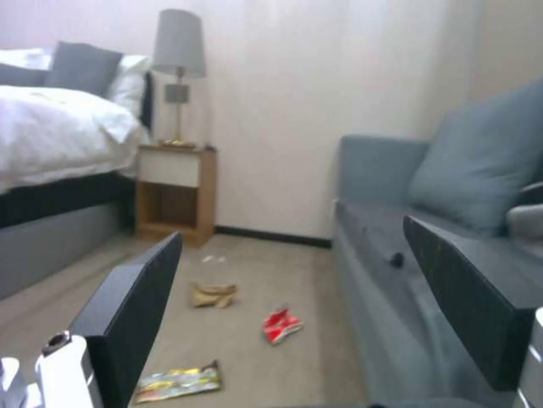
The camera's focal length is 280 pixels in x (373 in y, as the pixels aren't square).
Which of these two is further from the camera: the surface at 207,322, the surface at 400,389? Between the surface at 207,322 and the surface at 400,389, the more distant from the lens is the surface at 207,322.
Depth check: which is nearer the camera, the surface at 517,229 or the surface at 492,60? Of the two, the surface at 517,229 and the surface at 492,60, the one nearest the camera is the surface at 517,229.
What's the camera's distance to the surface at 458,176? The depth of the surface at 458,176 is 1135 mm.
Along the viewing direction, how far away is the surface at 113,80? The camera sees the surface at 113,80 at a depth of 1709 mm.
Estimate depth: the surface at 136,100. The camera sees the surface at 136,100 at a depth of 1807 mm.
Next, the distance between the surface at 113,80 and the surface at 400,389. Between the surface at 113,80 and the surface at 400,389, the distance is 1899 mm.
